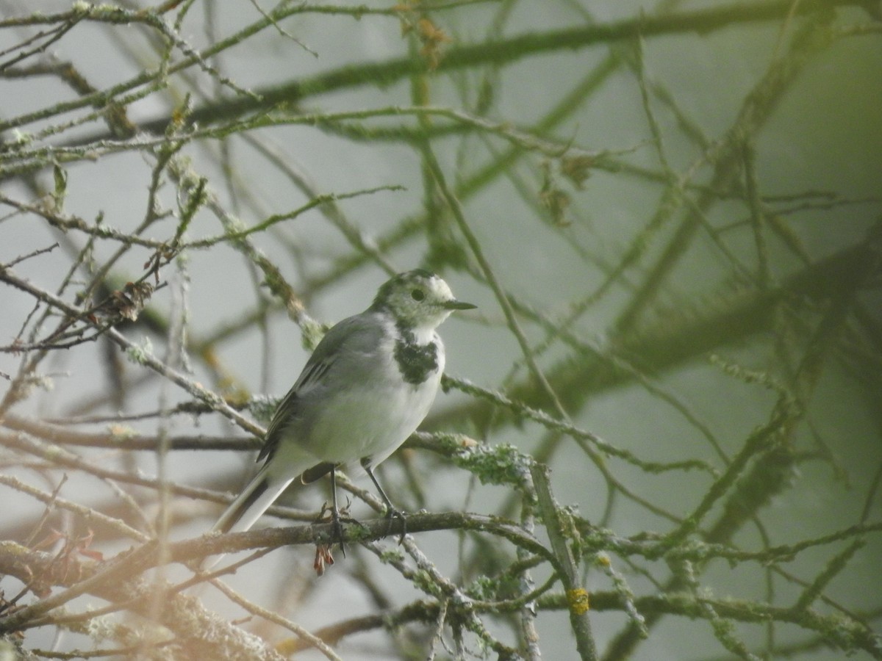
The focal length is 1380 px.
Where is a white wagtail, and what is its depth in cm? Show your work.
Location: (356, 396)
Edge pixels: (226, 532), (445, 283)
Apparent size = √((445 - 226)² + (532 - 283)²) = 332 px
Physical size ≈ 11.8 cm
Distance = focal length · physical size / apparent size = 1380 · 11.8 / 332 = 49.0 cm
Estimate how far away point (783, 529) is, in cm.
62.8
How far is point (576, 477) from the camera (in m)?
0.636
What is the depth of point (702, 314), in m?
0.627
